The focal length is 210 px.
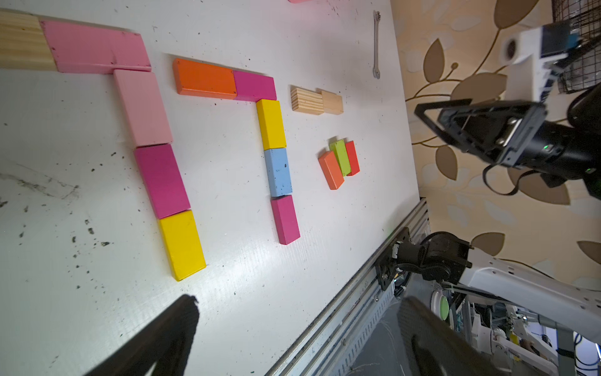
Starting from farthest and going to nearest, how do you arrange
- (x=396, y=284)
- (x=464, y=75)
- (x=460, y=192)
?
(x=460, y=192)
(x=464, y=75)
(x=396, y=284)

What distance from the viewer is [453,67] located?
0.600 metres

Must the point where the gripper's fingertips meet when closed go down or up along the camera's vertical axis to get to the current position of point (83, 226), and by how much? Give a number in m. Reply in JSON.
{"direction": "up", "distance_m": 0.022}

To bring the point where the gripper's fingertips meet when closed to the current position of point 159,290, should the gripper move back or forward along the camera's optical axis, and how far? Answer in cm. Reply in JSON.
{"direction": "forward", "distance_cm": 10.2}

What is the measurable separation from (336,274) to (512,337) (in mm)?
1382

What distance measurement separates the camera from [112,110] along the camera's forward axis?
18.1 centimetres

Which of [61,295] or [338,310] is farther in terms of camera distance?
[338,310]

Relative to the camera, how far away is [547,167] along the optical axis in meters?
0.268

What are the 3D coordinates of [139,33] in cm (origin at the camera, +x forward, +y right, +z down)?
(19.7, -15.0, -13.5)

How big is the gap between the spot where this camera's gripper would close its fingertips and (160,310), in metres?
0.175

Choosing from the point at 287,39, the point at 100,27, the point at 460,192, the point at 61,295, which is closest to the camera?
the point at 61,295

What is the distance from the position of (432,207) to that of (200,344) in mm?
775

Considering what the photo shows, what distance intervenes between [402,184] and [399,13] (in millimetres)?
499

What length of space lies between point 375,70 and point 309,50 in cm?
24.0

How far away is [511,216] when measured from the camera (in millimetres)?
599

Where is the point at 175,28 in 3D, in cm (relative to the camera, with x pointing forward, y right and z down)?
(21.9, -12.9, -15.6)

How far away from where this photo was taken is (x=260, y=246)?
0.899 feet

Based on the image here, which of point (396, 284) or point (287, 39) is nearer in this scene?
point (287, 39)

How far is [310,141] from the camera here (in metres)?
0.351

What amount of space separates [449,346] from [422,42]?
79.7 centimetres

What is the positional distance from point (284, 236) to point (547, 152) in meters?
0.348

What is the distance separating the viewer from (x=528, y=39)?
0.817 feet

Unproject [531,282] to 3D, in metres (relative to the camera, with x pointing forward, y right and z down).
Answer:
(0.362, 0.402, 0.154)

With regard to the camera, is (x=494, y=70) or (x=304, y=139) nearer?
(x=304, y=139)

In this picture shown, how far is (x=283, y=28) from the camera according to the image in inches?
12.66

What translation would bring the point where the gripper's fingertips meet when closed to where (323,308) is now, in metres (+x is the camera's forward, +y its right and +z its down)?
(0.253, 0.040, 0.138)

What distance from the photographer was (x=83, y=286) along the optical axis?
0.164 metres
